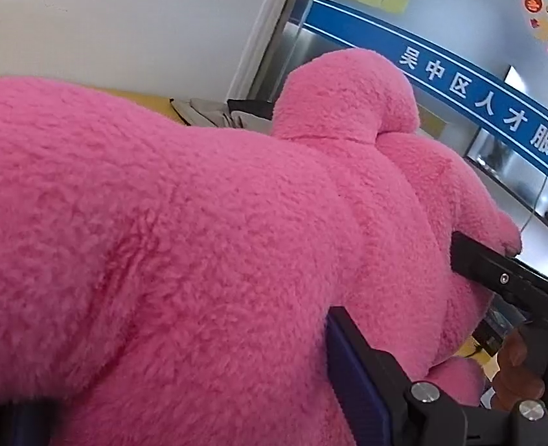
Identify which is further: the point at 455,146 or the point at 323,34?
the point at 323,34

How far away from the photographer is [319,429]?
0.120 m

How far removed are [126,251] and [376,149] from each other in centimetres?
14.0

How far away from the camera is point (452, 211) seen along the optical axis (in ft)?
0.655

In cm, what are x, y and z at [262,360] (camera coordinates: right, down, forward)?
(-0.2, 3.7, 10.2)

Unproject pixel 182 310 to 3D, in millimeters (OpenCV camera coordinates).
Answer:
(-21, 21, 90)

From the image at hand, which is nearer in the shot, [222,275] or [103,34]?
[222,275]

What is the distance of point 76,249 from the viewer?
73mm

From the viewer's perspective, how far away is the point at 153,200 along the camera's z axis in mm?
88

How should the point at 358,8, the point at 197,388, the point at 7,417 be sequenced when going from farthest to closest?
the point at 358,8
the point at 197,388
the point at 7,417

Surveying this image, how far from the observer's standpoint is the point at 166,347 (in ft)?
0.284

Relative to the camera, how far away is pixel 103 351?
0.079 meters

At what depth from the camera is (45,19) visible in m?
0.736

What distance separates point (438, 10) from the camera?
79.5cm

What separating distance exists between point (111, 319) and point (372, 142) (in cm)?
15.4

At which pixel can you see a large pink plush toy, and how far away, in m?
(45,246), 0.068 m

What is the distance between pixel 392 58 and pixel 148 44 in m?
0.640

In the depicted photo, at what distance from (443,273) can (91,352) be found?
168 mm
